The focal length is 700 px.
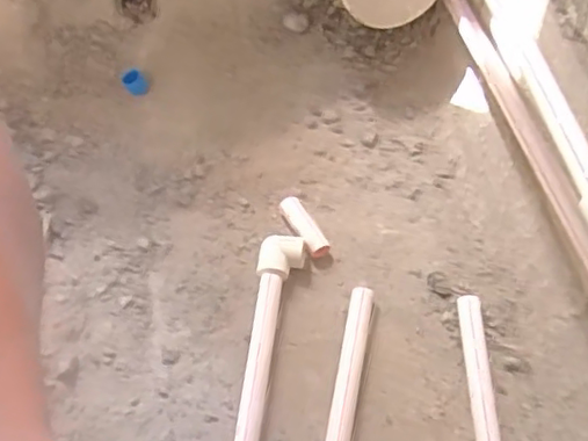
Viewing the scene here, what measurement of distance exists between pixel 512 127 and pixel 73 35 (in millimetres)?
507

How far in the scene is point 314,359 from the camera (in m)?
0.628

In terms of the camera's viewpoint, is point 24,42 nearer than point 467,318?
No

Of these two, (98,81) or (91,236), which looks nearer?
(91,236)

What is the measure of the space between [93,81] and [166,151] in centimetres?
13.5

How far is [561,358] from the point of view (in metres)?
0.614

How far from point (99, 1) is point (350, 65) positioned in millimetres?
305

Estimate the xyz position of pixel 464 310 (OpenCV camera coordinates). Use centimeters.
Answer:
(14.9, 7.9, 62.0)

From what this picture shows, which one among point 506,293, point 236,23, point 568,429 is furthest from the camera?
point 236,23

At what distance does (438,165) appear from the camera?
725 mm

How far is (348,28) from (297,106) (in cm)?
12.6

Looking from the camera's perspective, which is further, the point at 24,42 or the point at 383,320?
the point at 24,42

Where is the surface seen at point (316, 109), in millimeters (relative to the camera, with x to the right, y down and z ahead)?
(24, -121, 773)

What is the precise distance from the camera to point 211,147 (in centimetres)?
75.5

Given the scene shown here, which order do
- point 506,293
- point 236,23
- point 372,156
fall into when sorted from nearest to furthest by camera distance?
point 506,293 < point 372,156 < point 236,23

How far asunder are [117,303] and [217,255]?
105 millimetres

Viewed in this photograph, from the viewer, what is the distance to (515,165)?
2.273ft

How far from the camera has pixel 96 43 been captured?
82.6 centimetres

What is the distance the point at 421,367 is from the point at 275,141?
28.7 centimetres

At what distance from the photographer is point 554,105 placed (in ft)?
1.823

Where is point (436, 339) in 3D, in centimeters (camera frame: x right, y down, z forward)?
(12.9, 10.7, 63.7)

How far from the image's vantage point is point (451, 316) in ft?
2.125

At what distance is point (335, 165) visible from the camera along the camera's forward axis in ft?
2.423
